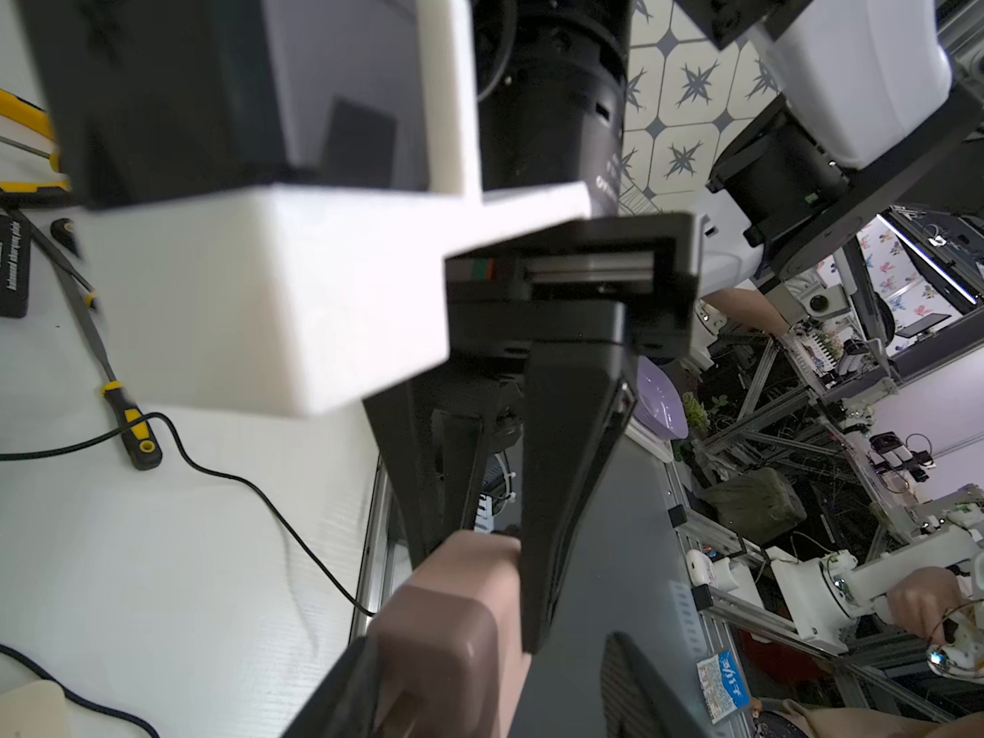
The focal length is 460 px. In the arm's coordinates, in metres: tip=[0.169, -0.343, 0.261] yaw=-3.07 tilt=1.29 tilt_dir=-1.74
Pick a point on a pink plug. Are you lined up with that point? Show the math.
Pink plug: at (447, 661)
Going straight down, the gripper lands at: (492, 660)
Offset right in the image ≈ -0.012 m
Offset up in the image ≈ -0.002 m
Image right, in the arm's axes = (cos(yaw), sin(yaw)) = (cos(-3.07), sin(-3.07)) = (-0.997, -0.072)
Image up, in the arm's axes = (-sin(yaw), cos(yaw)) = (0.072, -0.997)
Move = offset right × image right + offset up × image up = -0.012 × (-0.997, -0.072) + (-0.002) × (0.072, -0.997) = (0.012, 0.003) m
New position = tip + move = (0.169, -0.343) + (0.012, 0.003) = (0.181, -0.340) m
Length of the move = √(0.012² + 0.003²) = 0.012 m
Lined up (within 0.02 m)? 0.012 < 0.02, so yes
